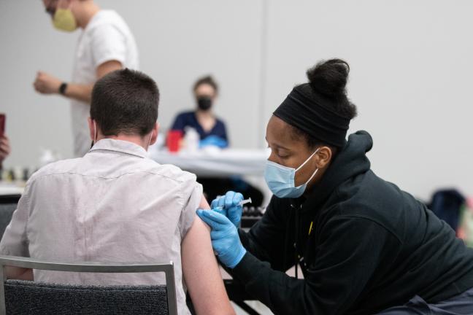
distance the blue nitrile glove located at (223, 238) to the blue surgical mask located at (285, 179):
0.9 ft
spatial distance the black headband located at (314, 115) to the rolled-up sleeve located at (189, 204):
1.5 ft
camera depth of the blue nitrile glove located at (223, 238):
7.7 ft
